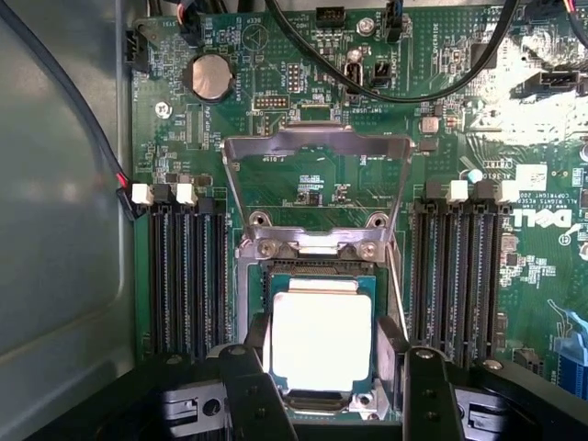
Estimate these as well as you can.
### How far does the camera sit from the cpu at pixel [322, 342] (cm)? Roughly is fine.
14 cm

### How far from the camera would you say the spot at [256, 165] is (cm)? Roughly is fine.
17 cm

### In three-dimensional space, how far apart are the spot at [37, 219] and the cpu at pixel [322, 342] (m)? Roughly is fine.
0.11 m

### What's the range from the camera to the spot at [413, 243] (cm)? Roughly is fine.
16 cm

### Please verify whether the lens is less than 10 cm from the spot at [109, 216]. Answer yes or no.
No

